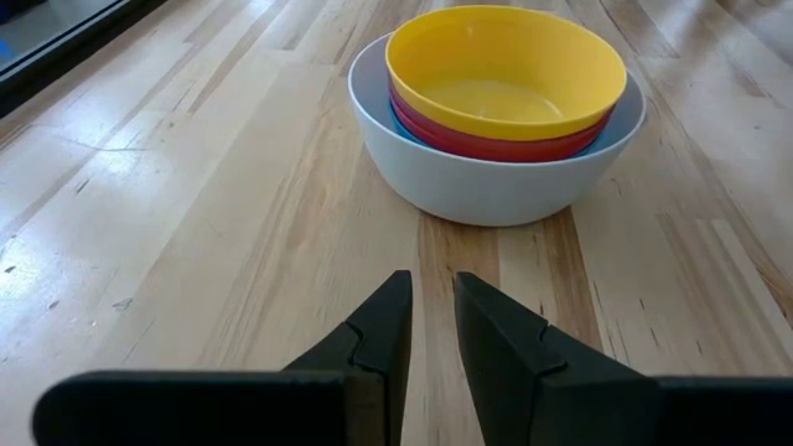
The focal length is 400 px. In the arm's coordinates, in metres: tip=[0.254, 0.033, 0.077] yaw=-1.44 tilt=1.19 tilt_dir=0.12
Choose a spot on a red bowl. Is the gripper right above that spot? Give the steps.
Red bowl: pixel (496, 146)
Going straight down, the gripper lands at: (425, 413)
Offset right in the image ≈ 0.032 m
Offset up in the image ≈ 0.086 m
Image right, in the arm's axes = (cos(yaw), sin(yaw)) = (cos(-1.44), sin(-1.44)) = (0.130, -0.991)
Image up, in the arm's axes = (-sin(yaw), cos(yaw)) = (0.991, 0.130)
Move = offset right × image right + offset up × image up = 0.032 × (0.130, -0.991) + 0.086 × (0.991, 0.130) = (0.089, -0.021) m
Target = tip + move = (0.254, 0.033) + (0.089, -0.021) = (0.343, 0.012) m
Distance to move = √(0.089² + (-0.021)²) = 0.091 m
Lined up (within 0.02 m)? 0.091 ≥ 0.02, so no
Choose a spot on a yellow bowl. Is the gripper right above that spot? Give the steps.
Yellow bowl: pixel (506, 68)
Going straight down, the gripper lands at: (425, 413)
Offset right in the image ≈ 0.058 m
Offset up in the image ≈ 0.188 m
Image right, in the arm's axes = (cos(yaw), sin(yaw)) = (cos(-1.44), sin(-1.44)) = (0.130, -0.991)
Image up, in the arm's axes = (-sin(yaw), cos(yaw)) = (0.991, 0.130)
Move = offset right × image right + offset up × image up = 0.058 × (0.130, -0.991) + 0.188 × (0.991, 0.130) = (0.194, -0.033) m
Target = tip + move = (0.254, 0.033) + (0.194, -0.033) = (0.448, 0.000) m
Distance to move = √(0.194² + (-0.033)²) = 0.197 m
Lined up (within 0.02 m)? 0.197 ≥ 0.02, so no
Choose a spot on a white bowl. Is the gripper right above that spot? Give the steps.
White bowl: pixel (483, 192)
Going straight down, the gripper lands at: (425, 413)
Offset right in the image ≈ 0.029 m
Offset up in the image ≈ 0.082 m
Image right, in the arm's axes = (cos(yaw), sin(yaw)) = (cos(-1.44), sin(-1.44)) = (0.130, -0.991)
Image up, in the arm's axes = (-sin(yaw), cos(yaw)) = (0.991, 0.130)
Move = offset right × image right + offset up × image up = 0.029 × (0.130, -0.991) + 0.082 × (0.991, 0.130) = (0.085, -0.018) m
Target = tip + move = (0.254, 0.033) + (0.085, -0.018) = (0.339, 0.015) m
Distance to move = √(0.085² + (-0.018)²) = 0.087 m
Lined up (within 0.02 m)? 0.087 ≥ 0.02, so no
